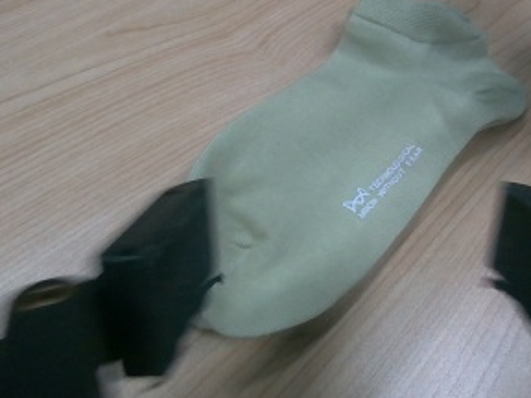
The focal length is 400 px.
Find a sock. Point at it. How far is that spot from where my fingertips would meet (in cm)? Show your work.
Where the fingertips would meet: pixel (351, 220), depth ≈ 11.4 cm
Sock: pixel (342, 185), depth ≈ 17.1 cm
Forward = object depth - fingertip depth = 17.1 - 11.4 = 5.7 cm
Right of the fingertips ≈ 0.1 cm
Down from the fingertips ≈ -1.1 cm
Distance = √(forward² + right² + down²) = √(5.7² + 0.1² + (-1.1)²) = 5.8 cm
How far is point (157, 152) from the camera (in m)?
0.164
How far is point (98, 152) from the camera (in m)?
0.161
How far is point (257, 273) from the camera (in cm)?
14.8
